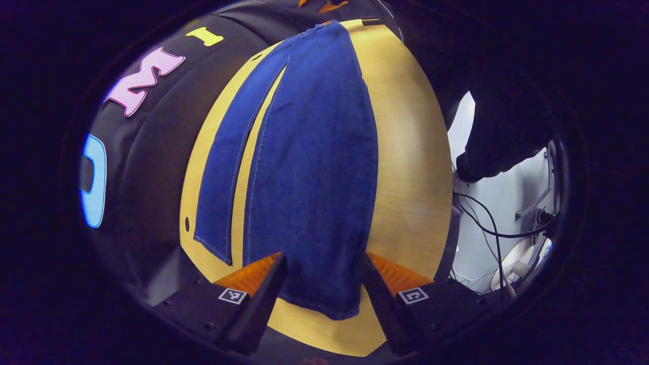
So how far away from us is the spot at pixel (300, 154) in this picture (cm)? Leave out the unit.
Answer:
20.3
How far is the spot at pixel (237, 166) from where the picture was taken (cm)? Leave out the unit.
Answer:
27.2
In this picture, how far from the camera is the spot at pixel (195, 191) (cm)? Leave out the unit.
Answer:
37.8
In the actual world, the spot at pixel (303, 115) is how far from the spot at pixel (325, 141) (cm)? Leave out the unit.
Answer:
7.1
